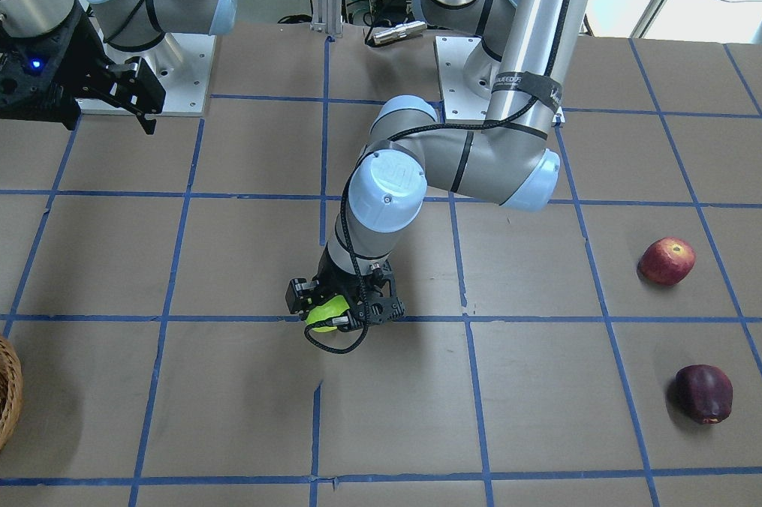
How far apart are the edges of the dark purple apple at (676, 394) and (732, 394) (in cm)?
7.0
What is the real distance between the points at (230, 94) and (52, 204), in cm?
39.8
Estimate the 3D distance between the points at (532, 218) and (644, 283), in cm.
21.8
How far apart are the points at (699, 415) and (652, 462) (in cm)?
9.7
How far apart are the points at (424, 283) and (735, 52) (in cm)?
97.9
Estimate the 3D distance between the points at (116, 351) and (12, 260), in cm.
25.7
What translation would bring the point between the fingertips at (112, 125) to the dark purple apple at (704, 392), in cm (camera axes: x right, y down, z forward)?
78.7, 35.5, 14.7
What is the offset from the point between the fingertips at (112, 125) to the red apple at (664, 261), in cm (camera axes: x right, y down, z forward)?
79.5, 16.9, 26.0
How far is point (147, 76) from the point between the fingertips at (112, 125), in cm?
11.0
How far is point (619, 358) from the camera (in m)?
0.838
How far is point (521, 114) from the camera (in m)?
0.579
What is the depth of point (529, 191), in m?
0.589
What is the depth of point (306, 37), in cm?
117.4
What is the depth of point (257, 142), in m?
1.028
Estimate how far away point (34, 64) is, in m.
0.458
